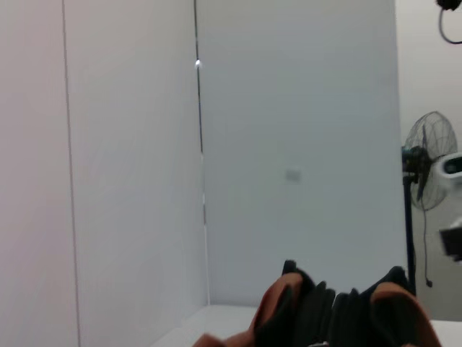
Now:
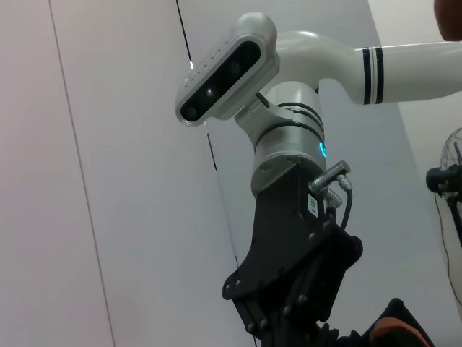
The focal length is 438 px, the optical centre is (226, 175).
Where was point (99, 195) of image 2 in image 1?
[82, 108]
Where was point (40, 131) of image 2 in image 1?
[29, 24]
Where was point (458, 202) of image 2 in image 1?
[413, 183]
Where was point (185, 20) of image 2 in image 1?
out of view
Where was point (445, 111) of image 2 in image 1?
[422, 93]
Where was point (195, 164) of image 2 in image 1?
[181, 96]
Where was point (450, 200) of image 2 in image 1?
[406, 179]
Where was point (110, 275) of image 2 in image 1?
[82, 193]
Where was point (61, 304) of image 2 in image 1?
[30, 214]
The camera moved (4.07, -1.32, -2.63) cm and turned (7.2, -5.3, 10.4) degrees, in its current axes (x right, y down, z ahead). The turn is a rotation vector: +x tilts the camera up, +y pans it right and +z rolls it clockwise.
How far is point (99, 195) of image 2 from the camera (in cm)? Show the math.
Match in image 1: (82, 108)
Lens distortion: small
Without the rotation = (82, 108) rotated by (-7.2, 5.3, -10.4) degrees = (122, 187)
Disparity in x = 122 − 99 = 23 px
Pixels from centre = 122 − 226 = -104 px
Depth = (focal length × move right − pixels from centre × move ahead) ÷ disparity = (438 × 4.07 − (-104) × (-2.63)) ÷ 23 = (1782.66 − 273.52) ÷ 23 = 1509.14 ÷ 23 = 65.6 cm
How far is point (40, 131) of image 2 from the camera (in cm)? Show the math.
Match in image 1: (29, 24)
Lens distortion: small
Without the rotation = (29, 24) rotated by (-7.2, 5.3, -10.4) degrees = (63, 119)
Disparity in x = 63 − 40 = 23 px
Pixels from centre = 63 − 226 = -163 px
Depth = (focal length × move right − pixels from centre × move ahead) ÷ disparity = (438 × 4.07 − (-163) × (-2.63)) ÷ 23 = (1782.66 − 428.69) ÷ 23 = 1353.97 ÷ 23 = 58.9 cm
